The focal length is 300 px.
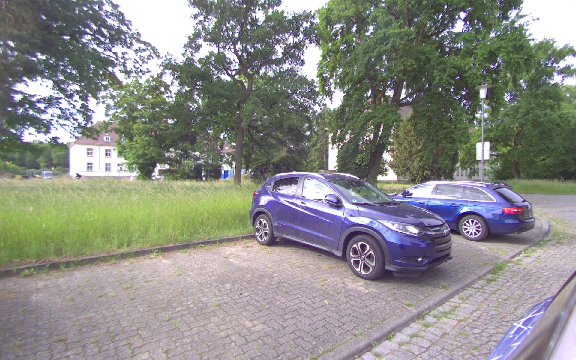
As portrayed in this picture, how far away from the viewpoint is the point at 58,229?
5358 mm

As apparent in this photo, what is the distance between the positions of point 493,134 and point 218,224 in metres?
53.1

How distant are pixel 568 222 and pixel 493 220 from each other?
18.8 ft

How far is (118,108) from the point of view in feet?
164

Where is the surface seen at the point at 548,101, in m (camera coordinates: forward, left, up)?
(43.85, -38.90, 10.63)

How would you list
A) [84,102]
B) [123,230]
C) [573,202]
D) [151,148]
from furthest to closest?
[151,148], [84,102], [573,202], [123,230]

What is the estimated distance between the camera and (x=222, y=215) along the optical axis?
769cm

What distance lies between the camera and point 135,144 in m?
43.0

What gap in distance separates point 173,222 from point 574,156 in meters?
69.5

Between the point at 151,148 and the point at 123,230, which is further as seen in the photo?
the point at 151,148

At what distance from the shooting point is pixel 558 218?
11614 mm

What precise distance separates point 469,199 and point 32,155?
25354mm

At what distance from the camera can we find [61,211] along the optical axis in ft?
20.8

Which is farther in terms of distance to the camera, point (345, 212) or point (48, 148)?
point (48, 148)

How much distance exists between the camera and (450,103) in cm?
2222

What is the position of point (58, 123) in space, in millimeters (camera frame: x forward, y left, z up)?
(23960, 18193, 4104)

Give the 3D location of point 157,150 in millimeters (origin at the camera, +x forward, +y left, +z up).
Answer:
(43193, 18398, 3665)

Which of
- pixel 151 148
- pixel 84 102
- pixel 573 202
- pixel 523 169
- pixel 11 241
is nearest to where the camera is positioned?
pixel 11 241

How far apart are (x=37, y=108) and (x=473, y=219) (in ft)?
90.1

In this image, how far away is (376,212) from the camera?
4543 mm

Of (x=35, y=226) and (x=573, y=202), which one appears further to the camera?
(x=573, y=202)

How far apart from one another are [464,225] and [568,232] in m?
3.68

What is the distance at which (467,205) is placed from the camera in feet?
25.3
